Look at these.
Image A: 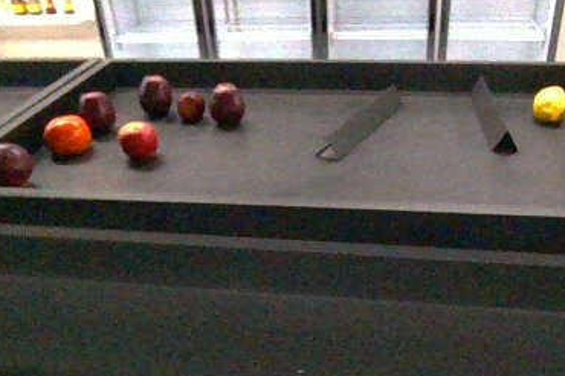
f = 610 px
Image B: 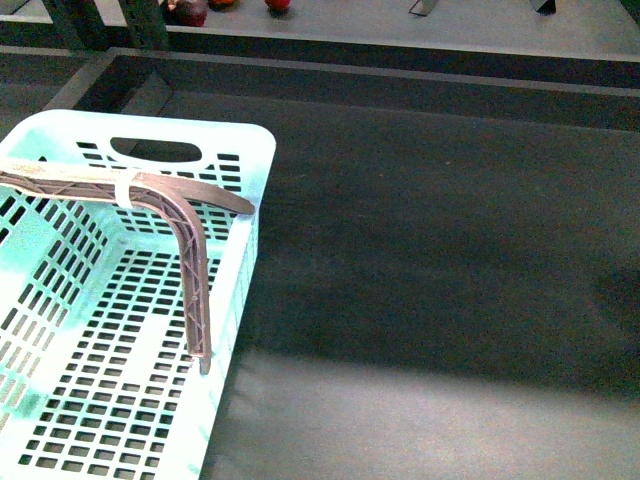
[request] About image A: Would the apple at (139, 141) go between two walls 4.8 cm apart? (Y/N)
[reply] N
